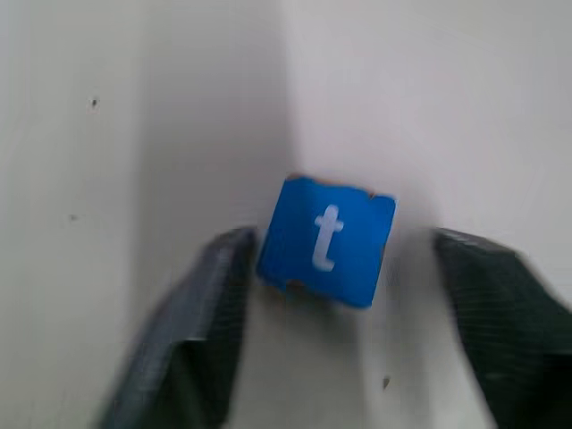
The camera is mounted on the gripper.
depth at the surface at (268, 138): 5 inches
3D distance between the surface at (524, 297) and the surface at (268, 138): 3 inches
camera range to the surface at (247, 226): 4 inches
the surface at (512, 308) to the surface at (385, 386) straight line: 2 inches
